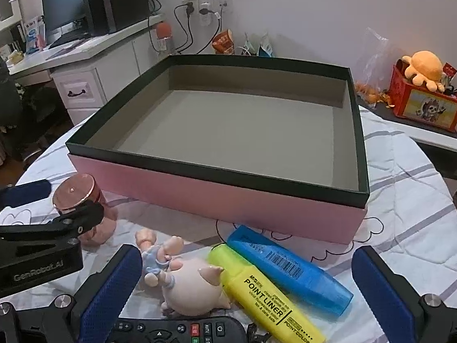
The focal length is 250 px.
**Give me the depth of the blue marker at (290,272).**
Around 16 centimeters.

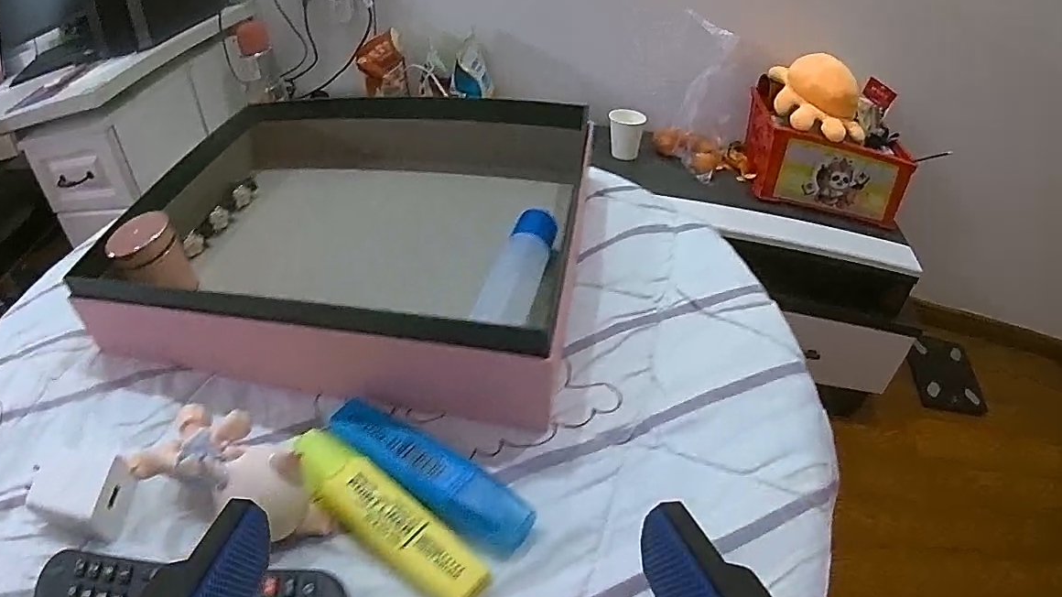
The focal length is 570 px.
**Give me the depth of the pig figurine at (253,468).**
Around 20 centimeters.

